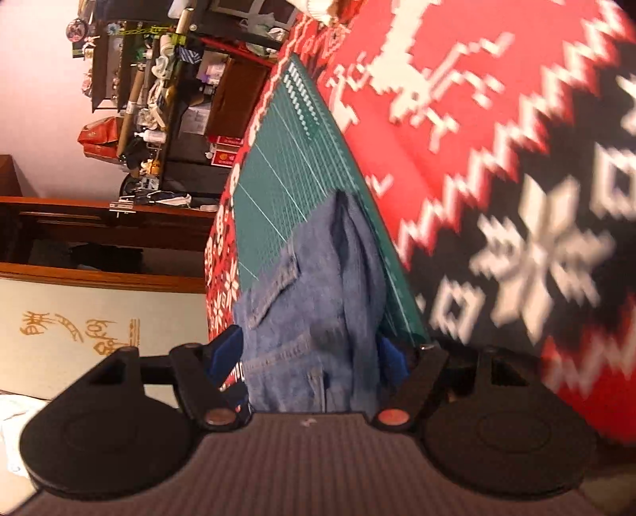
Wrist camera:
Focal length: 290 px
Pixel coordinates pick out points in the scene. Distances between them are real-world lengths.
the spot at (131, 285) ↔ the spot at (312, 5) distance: 1647mm
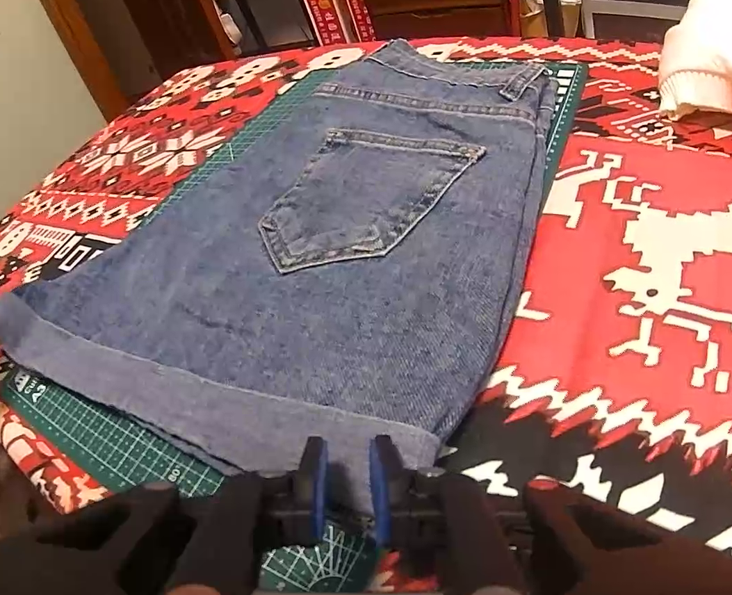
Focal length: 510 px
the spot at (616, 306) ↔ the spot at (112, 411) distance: 260mm
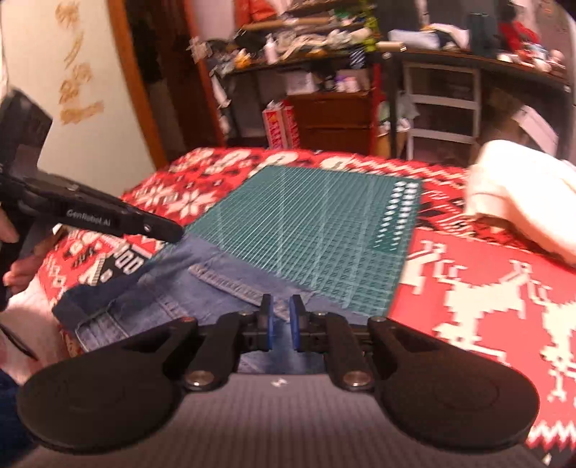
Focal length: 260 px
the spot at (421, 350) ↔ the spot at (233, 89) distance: 2457mm
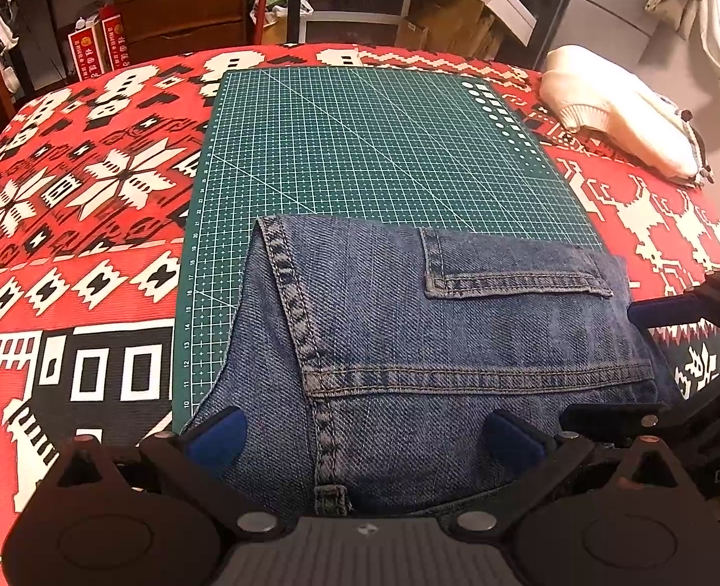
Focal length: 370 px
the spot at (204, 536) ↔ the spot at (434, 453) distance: 103mm
